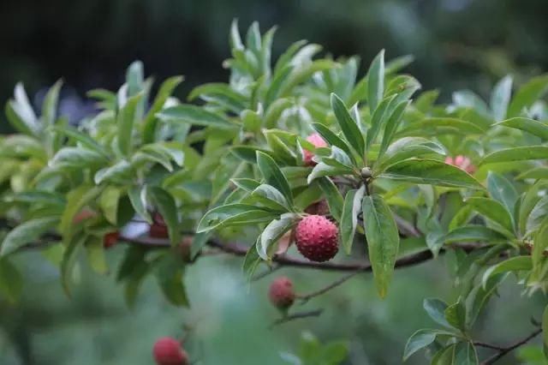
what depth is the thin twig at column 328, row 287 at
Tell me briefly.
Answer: 74.6 cm from the camera.
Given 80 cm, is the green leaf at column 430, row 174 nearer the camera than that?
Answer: yes
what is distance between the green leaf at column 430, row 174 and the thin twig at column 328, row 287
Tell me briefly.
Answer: ~15.5 cm
